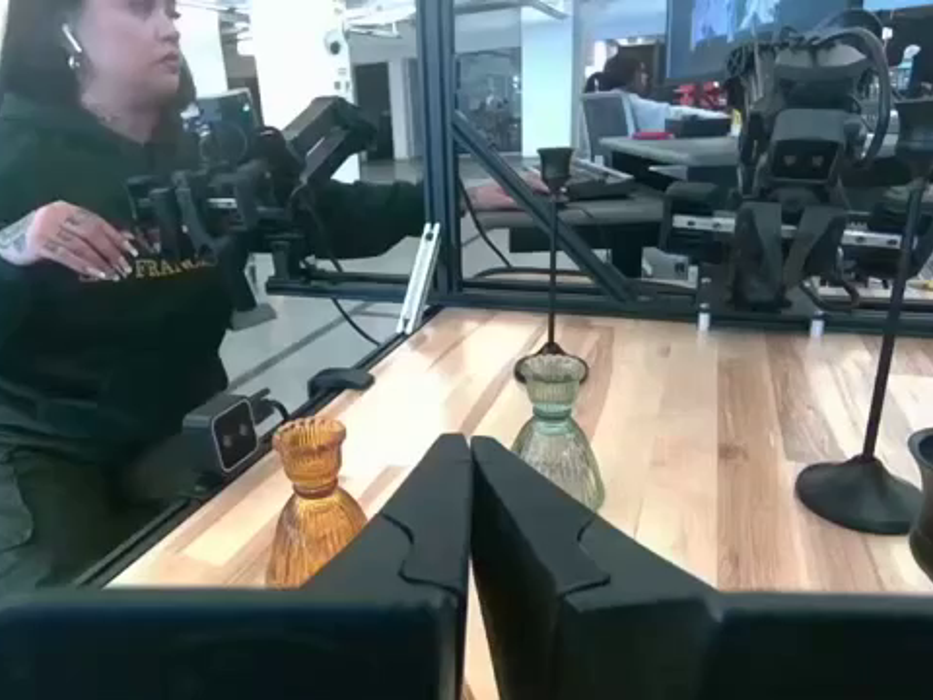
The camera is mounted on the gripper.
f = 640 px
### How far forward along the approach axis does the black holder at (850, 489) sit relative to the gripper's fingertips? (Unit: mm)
approx. 237 millimetres

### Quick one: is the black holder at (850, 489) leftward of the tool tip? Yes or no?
no

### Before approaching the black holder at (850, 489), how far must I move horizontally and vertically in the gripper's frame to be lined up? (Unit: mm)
right 257 millimetres and down 156 millimetres

